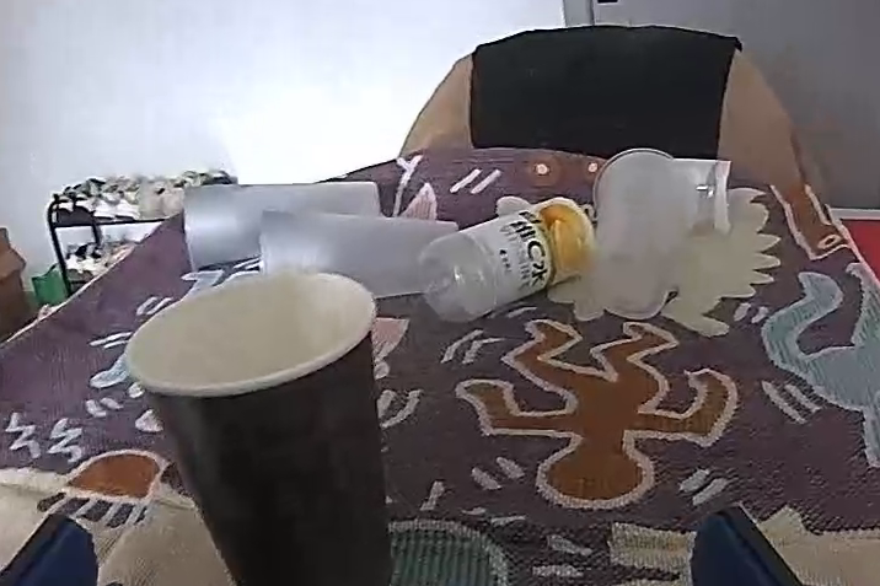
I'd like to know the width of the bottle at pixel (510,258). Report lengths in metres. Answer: 0.057m.
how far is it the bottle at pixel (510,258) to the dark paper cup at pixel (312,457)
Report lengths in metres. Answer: 0.318m.
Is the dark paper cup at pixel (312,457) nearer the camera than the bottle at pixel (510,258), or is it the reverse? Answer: The dark paper cup.
